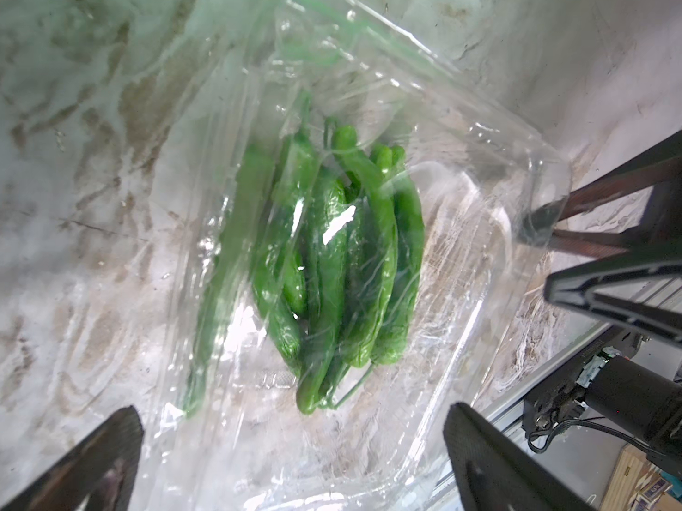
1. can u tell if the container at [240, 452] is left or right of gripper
left
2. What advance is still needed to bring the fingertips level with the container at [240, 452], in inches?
2.0 in
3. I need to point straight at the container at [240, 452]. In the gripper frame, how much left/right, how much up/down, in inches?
1.3 in to the left, 4.0 in down
